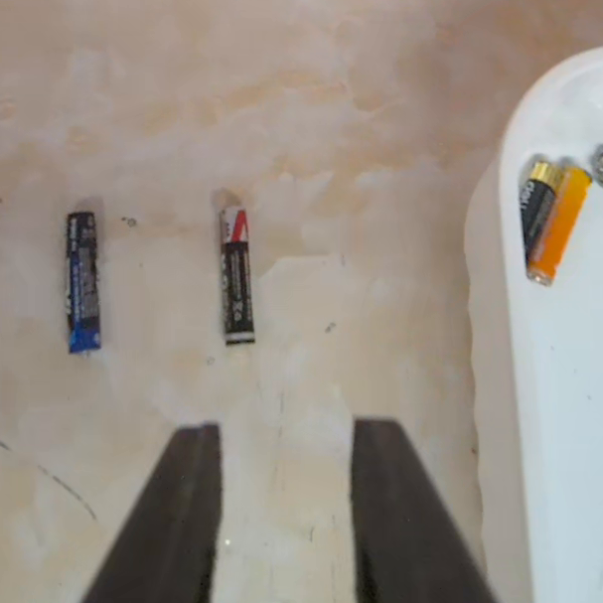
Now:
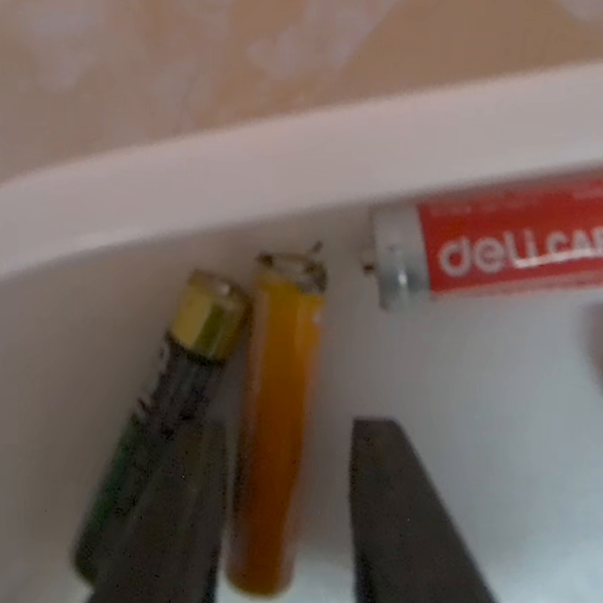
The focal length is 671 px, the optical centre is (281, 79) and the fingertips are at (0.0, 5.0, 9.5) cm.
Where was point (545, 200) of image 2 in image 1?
out of view
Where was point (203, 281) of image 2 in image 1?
[543, 161]
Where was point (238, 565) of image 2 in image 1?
[542, 268]
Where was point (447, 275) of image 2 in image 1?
out of view
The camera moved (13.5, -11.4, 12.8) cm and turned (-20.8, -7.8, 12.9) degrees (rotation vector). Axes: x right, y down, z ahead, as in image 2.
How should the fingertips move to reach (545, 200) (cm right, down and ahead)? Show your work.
In image 1: out of view, so can't triangulate
Estimated depth: about 9.6 cm
Right of the camera = (x - centre x) * depth / focal length = (545 - 281) * 9.6 / 671 = 3.8 cm
Down from the camera = (y - centre y) * depth / focal length = (200 - 79) * 9.6 / 671 = 1.7 cm
From the fingertips = (right, down, depth) - fingertips = (3.8, 1.7, 9.6) - (0.0, 5.0, 9.5) = (3.8, -3.3, 0.1) cm
Would the fingertips close on that exact spot? no
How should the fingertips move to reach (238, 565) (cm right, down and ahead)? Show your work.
In image 1: (542, 268)
Lens distortion: small
Without the rotation = (542, 268) rotated by (20.8, 7.8, -12.9) degrees = (658, -51)
Parallax in y = -51 - 565 = -616 px
Pixels from centre = -51 - 79 = -130 px
Depth = (focal length * move down - pixels from centre * move ahead) / parallax = (671 * (-11.4) - (-130) * 12.8) / (-616) = (-7649.4 - (-1664)) / (-616) = -5985.4 / (-616) = 9.7 cm
Right of the camera: about -0.6 cm
Down from the camera: about 6.6 cm
From the fingertips = (right, down, depth) - fingertips = (-0.6, 6.6, 9.7) - (0.0, 5.0, 9.5) = (-0.6, 1.6, 0.2) cm
Would the fingertips close on that exact spot? maybe
